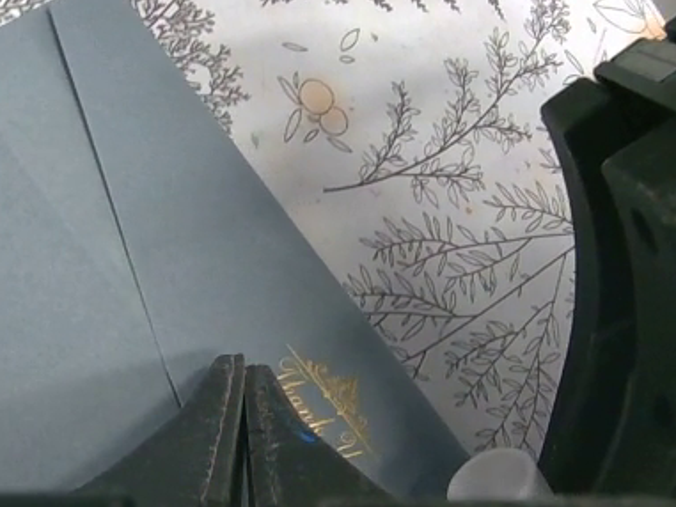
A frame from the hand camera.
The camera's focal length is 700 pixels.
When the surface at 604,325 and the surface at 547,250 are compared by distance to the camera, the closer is the surface at 604,325.
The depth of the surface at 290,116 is 17.6 cm.
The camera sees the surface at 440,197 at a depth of 19.6 cm.
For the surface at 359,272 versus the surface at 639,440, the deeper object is the surface at 359,272.
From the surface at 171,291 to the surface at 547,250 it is 11.7 cm.
